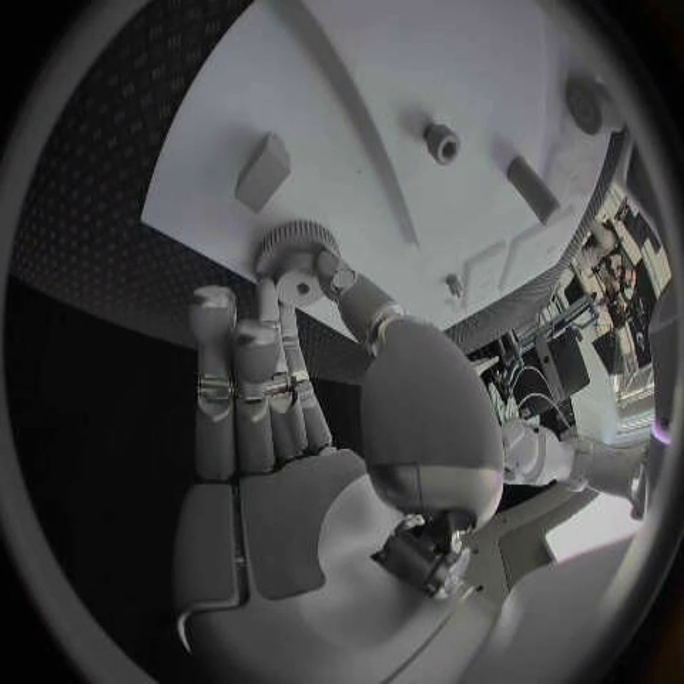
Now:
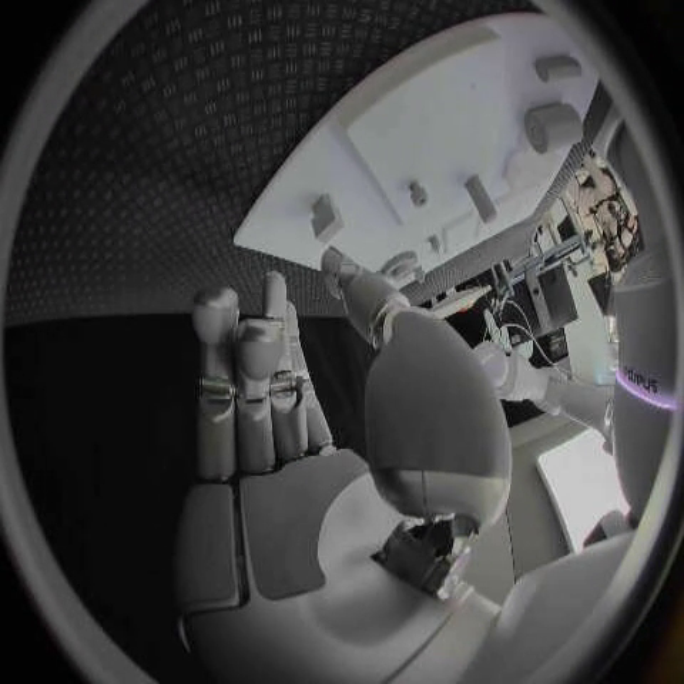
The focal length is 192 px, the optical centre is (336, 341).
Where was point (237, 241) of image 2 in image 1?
[148, 218]
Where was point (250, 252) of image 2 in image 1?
[174, 246]
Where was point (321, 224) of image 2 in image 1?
[247, 170]
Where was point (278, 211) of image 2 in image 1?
[197, 166]
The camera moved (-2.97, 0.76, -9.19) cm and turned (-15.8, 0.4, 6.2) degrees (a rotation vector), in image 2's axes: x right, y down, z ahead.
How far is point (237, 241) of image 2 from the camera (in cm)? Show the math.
Match in image 1: (148, 218)
Lens distortion: too large to triangulate
Depth by eye ~ 14.4 cm
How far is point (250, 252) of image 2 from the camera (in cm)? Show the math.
Match in image 1: (174, 246)
Lens distortion: too large to triangulate
Depth by eye ~ 16.9 cm
